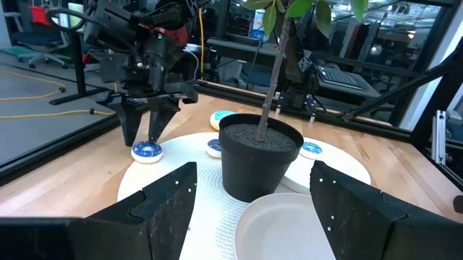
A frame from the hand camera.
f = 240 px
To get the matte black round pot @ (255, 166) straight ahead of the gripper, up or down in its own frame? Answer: down
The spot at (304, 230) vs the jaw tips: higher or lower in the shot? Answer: lower
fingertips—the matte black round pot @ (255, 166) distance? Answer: 194 mm
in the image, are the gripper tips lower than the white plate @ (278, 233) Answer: no
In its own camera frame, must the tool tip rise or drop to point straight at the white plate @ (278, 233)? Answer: down
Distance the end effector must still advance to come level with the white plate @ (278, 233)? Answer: 136 mm
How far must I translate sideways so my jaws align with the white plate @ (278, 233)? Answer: 46 mm right
